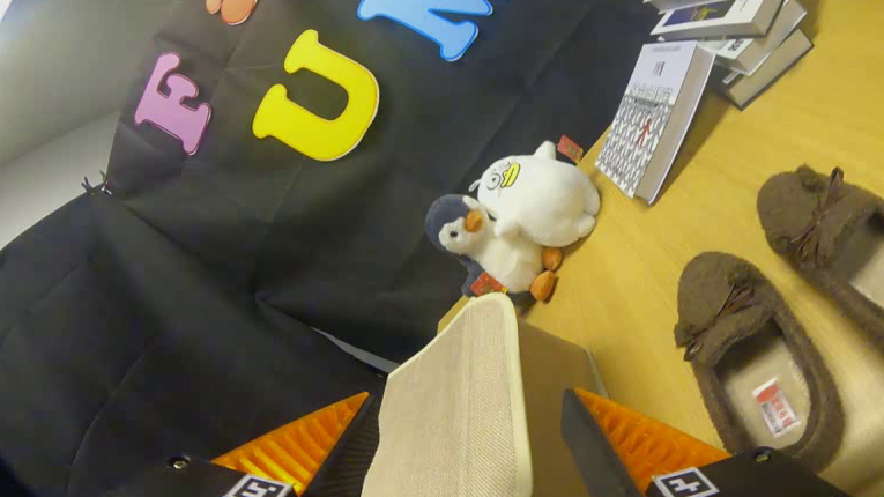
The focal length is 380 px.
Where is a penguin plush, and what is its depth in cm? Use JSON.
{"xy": [502, 256], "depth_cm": 58.6}
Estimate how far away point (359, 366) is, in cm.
110.0
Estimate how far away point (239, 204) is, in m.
0.95
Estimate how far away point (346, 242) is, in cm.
100.4
